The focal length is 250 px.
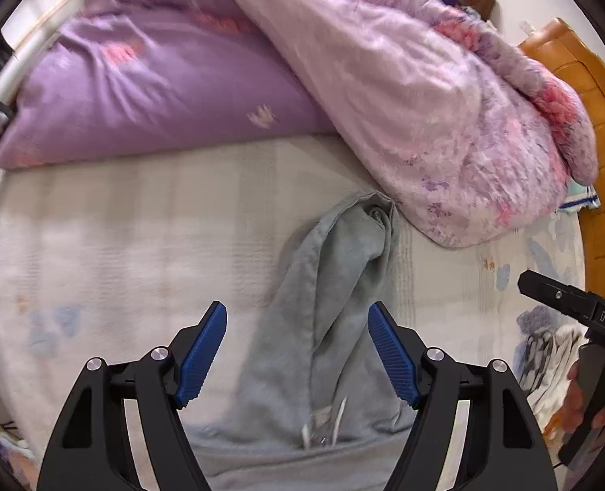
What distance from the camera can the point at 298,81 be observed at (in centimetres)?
28.9

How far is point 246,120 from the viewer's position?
30.8 centimetres

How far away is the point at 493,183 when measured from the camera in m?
0.313

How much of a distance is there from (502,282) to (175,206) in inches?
25.23

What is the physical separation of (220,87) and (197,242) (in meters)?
0.222

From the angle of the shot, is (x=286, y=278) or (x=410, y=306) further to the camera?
(x=410, y=306)

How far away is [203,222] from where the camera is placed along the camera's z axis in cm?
32.3

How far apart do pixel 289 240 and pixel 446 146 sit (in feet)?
0.930

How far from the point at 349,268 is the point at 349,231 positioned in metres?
0.047

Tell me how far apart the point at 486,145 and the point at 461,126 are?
6.4 centimetres

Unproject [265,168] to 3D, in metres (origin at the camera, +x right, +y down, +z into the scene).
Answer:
(-0.055, -0.115, 0.351)

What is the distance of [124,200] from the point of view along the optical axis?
0.306 m

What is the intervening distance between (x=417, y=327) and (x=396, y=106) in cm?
33.3

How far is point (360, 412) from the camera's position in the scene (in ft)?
1.003

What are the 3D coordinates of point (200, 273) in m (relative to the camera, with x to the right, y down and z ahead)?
(-0.138, 0.038, 0.311)

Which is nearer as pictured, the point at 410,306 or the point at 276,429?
the point at 276,429

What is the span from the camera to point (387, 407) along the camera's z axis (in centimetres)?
31.5

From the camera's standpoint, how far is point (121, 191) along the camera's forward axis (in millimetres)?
307

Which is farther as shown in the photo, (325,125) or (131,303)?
(325,125)

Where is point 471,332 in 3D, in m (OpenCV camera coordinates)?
(0.324, 0.166, 0.368)

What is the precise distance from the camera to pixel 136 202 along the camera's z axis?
0.310m
